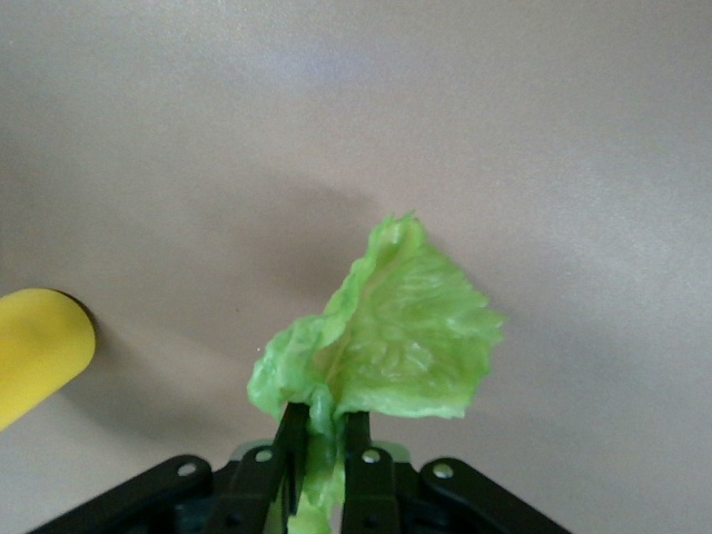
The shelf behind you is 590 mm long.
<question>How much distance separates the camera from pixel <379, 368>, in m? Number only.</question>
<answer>0.142</answer>
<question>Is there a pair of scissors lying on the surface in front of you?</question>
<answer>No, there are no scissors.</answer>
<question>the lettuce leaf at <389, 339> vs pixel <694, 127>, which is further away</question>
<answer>pixel <694, 127></answer>
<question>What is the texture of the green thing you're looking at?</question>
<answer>It is crinkled and wavy, with ruffled edges and a slight shine.</answer>
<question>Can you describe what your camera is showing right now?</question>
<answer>My black gripper is holding a crinkled green leaf that looks like lettuce above a plain greyish surface, with a rounded yellow object partly in view at the left.</answer>
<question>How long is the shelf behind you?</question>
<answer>The shelf behind me is 590 mm long.</answer>
